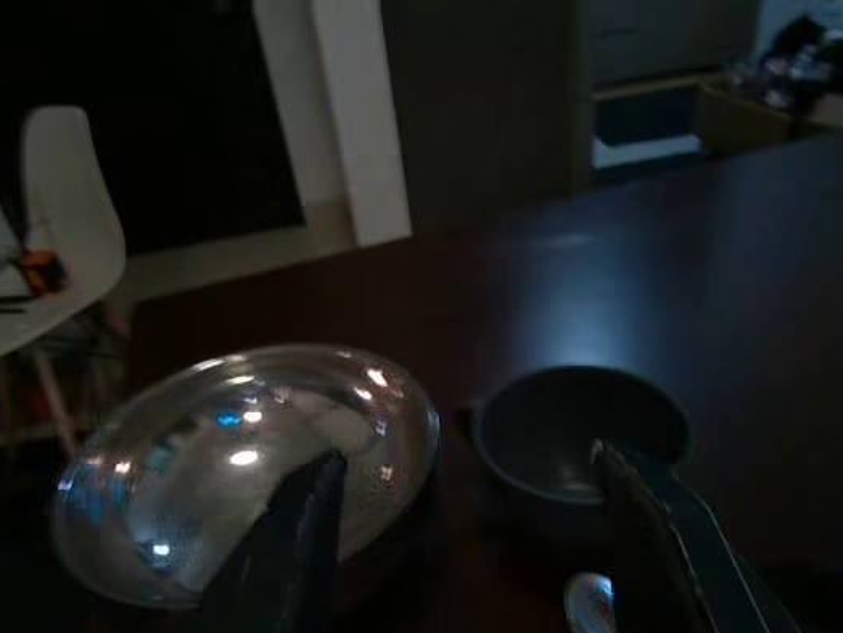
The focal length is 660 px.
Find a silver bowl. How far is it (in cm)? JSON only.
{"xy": [174, 479], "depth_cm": 33.4}
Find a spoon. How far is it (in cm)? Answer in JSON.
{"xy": [589, 591], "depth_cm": 28.4}
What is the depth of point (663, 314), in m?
0.49
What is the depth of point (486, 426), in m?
0.33
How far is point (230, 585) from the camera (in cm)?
7.6
